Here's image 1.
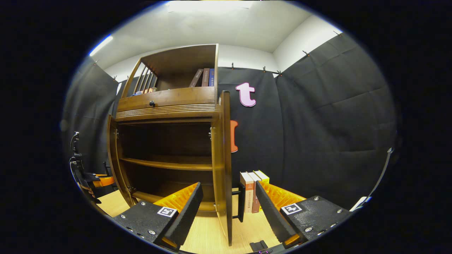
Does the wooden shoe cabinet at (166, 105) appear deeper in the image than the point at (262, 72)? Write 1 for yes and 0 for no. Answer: 0
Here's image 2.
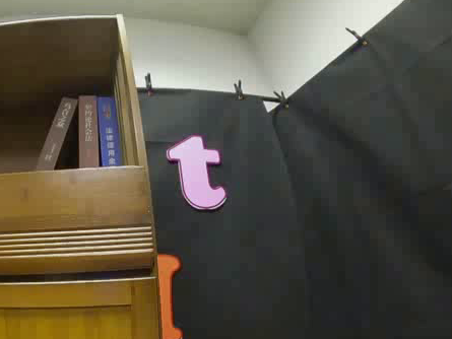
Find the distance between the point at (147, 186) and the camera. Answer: It's roughly 43.5 cm from the lens.
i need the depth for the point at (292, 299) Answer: Around 105.8 cm.
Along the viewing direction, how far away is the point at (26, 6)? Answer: Roughly 171.5 cm.
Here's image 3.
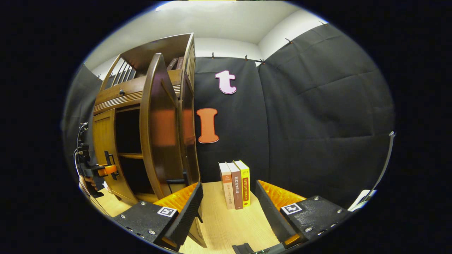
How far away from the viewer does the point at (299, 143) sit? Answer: Approximately 74.6 cm.
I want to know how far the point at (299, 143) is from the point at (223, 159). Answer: Straight line: 67.0 cm.
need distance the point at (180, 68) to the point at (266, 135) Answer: Looks like 97.7 cm.
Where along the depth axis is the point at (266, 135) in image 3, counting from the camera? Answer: The depth is 104.3 cm.
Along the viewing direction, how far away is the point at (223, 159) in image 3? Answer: 96.6 cm, roughly.
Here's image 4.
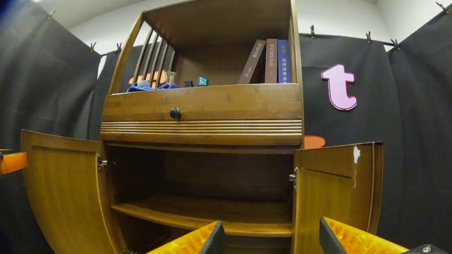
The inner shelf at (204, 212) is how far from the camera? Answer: It's roughly 58.7 cm from the lens.
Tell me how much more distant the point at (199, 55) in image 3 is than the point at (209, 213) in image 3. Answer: 58.5 cm behind.
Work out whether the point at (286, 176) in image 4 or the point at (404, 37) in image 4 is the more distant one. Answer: The point at (404, 37) in image 4 is the farther one.
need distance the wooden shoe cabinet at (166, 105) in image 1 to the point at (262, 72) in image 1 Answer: Just about 124.3 cm.
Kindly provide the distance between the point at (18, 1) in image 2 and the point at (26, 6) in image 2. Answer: It comes to 8.8 cm.
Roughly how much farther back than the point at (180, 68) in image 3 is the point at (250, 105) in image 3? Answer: The point at (250, 105) in image 3 sits 43.5 cm further back.
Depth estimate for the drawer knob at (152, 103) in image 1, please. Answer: Maybe 41.7 cm.
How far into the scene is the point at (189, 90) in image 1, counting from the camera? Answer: I'd say 46.0 cm.
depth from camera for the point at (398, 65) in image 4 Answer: Somewhere near 86.4 cm.
